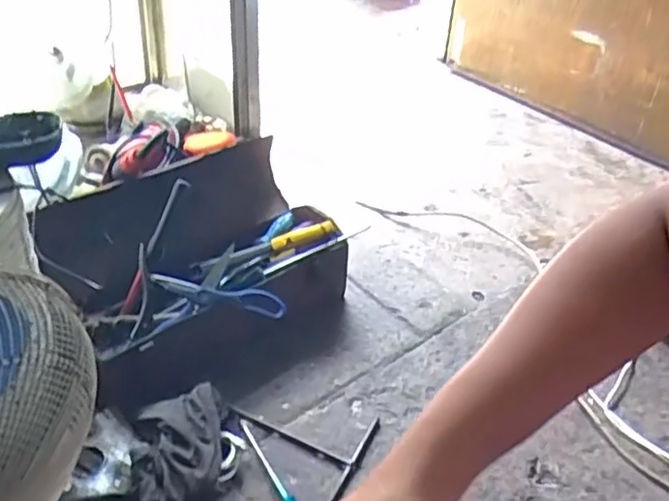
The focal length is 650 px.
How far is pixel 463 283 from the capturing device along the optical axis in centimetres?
121.3

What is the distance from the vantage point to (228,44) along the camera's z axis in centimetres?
111.3

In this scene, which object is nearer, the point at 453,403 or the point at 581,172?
the point at 453,403

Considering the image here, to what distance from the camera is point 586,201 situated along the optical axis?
1417 mm

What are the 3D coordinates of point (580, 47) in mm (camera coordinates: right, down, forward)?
(569, -469, 1480)

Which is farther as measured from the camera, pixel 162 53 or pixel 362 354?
pixel 162 53

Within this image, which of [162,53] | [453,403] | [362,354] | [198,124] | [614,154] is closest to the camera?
[453,403]

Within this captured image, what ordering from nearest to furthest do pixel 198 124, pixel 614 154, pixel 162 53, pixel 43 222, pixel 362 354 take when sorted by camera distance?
pixel 43 222 → pixel 362 354 → pixel 198 124 → pixel 162 53 → pixel 614 154

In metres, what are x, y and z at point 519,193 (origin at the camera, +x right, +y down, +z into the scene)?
(0.408, -0.125, 1.415)

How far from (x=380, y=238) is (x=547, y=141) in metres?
0.59

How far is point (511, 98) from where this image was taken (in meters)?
1.76

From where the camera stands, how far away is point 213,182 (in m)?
1.15

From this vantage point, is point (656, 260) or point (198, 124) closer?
point (656, 260)

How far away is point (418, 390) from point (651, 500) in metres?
0.35

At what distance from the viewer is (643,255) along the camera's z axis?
1.233 feet

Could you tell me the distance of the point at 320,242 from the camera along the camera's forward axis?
105.2cm

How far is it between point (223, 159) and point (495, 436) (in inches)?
33.39

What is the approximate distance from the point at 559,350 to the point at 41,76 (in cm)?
105.8

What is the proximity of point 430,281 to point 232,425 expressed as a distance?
0.47m

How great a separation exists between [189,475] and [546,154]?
113.7cm

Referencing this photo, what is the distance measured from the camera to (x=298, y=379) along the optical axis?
99.5cm

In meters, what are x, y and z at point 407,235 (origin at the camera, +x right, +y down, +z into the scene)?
(0.144, -0.030, 1.276)

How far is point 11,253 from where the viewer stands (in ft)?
2.41
